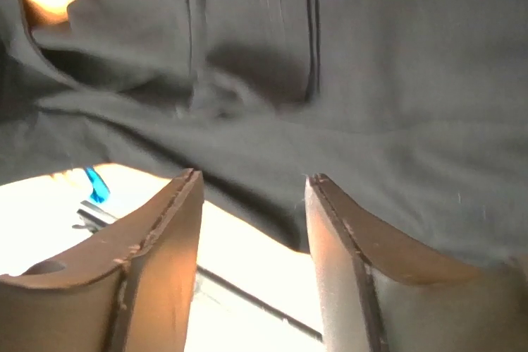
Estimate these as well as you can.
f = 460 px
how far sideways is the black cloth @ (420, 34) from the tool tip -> Best guess: 2.7 inches to the right.
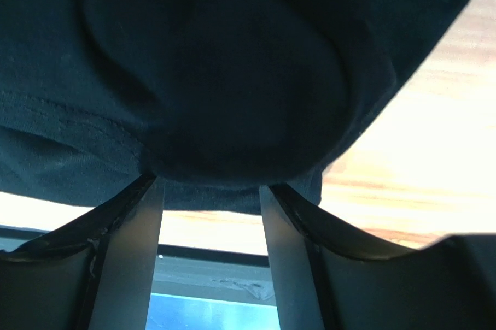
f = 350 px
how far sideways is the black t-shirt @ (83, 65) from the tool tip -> Best guess: 1.6 inches to the left.
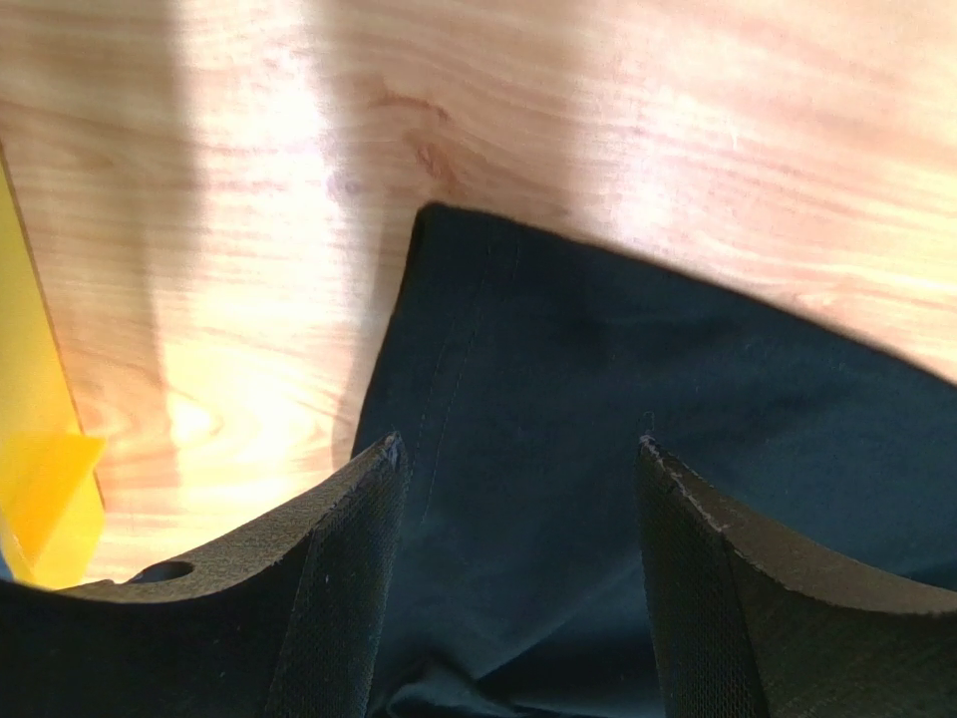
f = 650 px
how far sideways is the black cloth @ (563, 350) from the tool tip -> Best guess: 0.4 inches to the right.
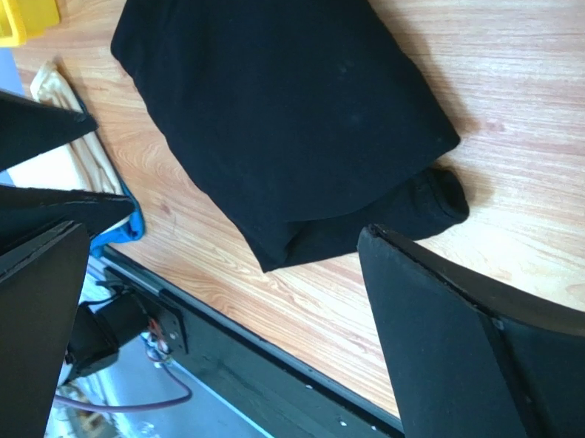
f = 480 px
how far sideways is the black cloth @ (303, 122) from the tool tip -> Best guess: 2.0 inches to the right.
